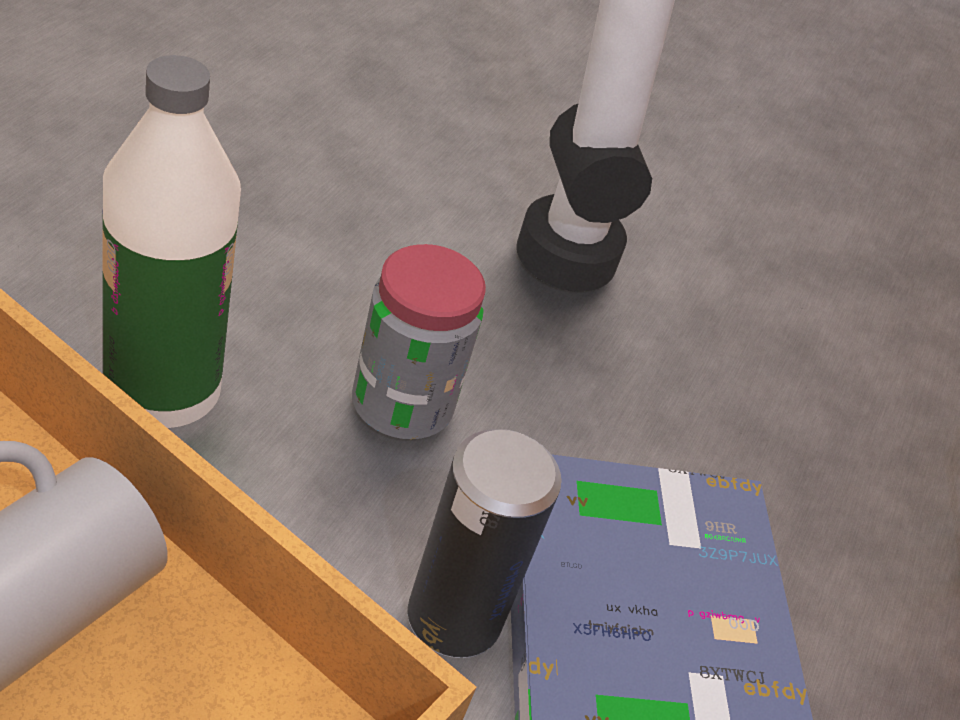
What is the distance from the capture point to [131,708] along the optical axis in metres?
0.610

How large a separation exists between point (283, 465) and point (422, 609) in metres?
0.136

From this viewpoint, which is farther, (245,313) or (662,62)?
(662,62)

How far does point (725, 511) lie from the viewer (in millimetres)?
745

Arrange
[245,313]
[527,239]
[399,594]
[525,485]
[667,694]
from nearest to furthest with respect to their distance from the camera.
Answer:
1. [525,485]
2. [667,694]
3. [399,594]
4. [245,313]
5. [527,239]

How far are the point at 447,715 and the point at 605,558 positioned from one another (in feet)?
0.555

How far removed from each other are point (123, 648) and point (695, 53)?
0.791m

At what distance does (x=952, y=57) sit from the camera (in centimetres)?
128.0

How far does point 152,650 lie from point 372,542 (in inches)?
5.41

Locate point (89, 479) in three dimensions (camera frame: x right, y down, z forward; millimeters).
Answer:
(-191, 58, 613)

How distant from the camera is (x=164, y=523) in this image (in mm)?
675

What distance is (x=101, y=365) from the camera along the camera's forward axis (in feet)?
2.489

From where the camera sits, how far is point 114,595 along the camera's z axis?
60.9 centimetres

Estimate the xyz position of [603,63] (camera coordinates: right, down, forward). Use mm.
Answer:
(77, -185, 784)

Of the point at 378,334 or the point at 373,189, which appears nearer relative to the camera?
the point at 378,334

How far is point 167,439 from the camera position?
0.636m

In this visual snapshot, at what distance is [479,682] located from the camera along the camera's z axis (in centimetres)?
66.4

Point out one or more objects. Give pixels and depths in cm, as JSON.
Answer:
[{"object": "jar", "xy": [418, 341], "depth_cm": 70.3}, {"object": "bottle", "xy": [169, 250], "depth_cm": 63.8}]
